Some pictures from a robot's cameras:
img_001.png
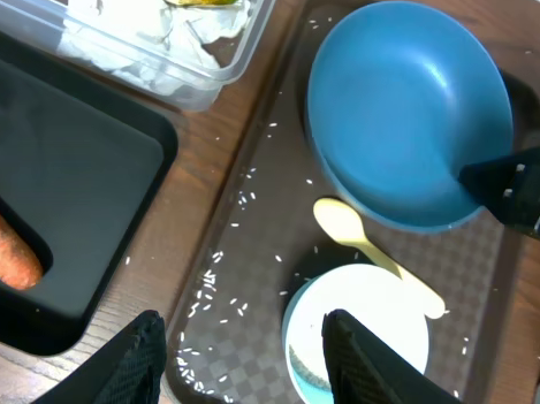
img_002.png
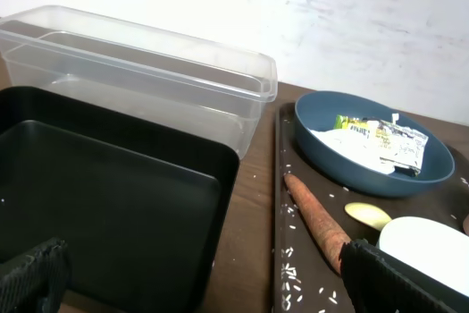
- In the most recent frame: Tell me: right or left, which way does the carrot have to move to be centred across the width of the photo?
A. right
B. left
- B
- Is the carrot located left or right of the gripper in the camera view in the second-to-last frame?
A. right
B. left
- B
